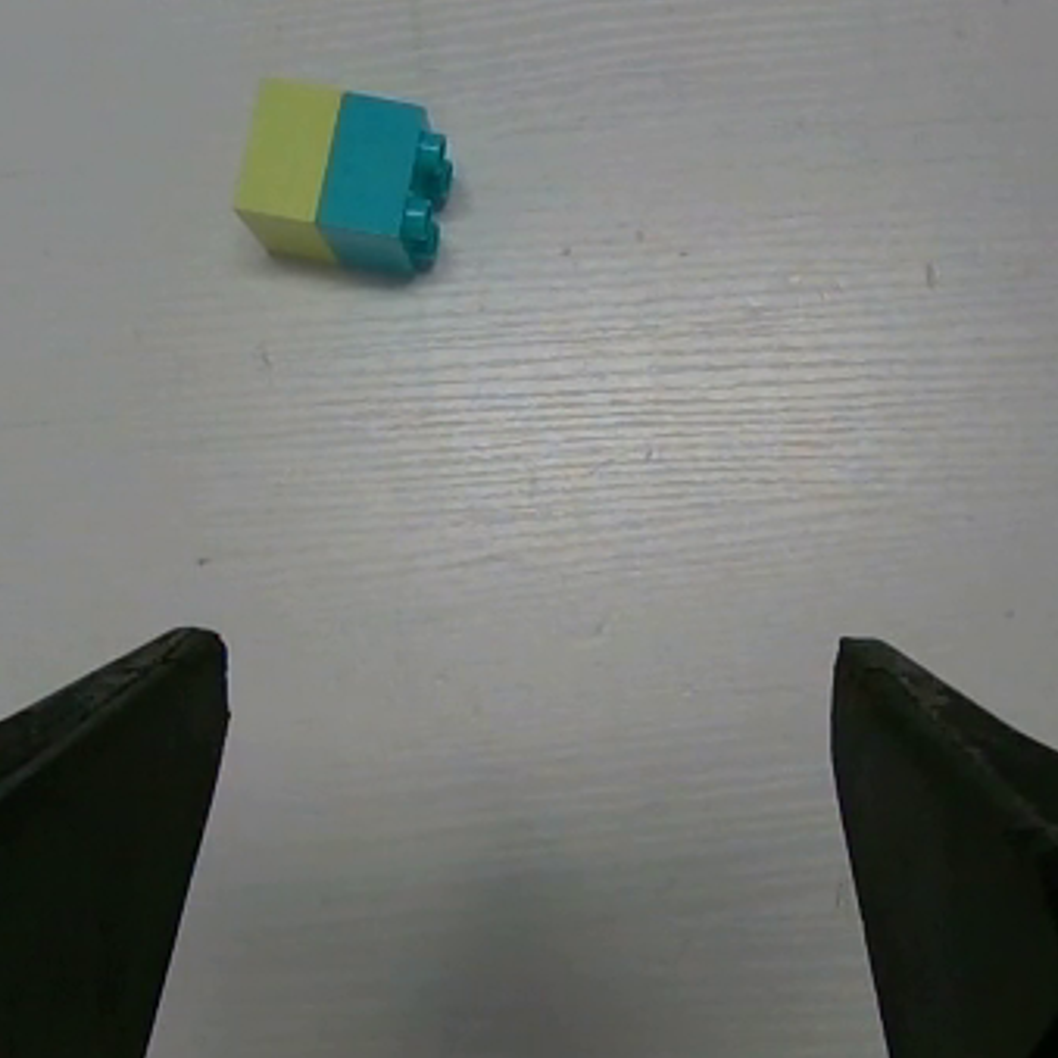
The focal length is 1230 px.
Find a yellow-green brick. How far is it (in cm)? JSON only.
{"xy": [294, 117], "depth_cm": 27.8}
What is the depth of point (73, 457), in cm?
30.3
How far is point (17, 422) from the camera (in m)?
0.30
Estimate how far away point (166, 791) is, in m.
0.13
